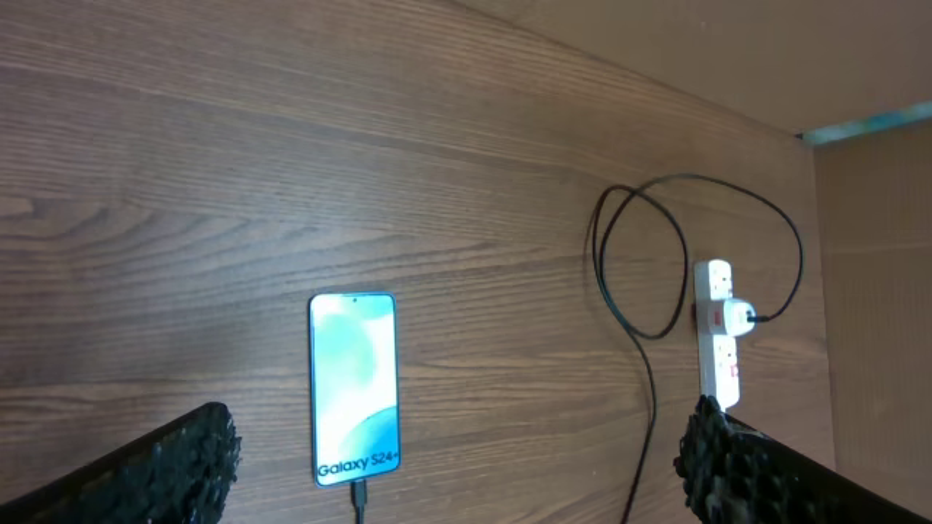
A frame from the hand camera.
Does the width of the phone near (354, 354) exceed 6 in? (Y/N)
N.
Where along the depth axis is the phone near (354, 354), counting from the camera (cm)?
41.0
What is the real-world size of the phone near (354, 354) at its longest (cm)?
15.9
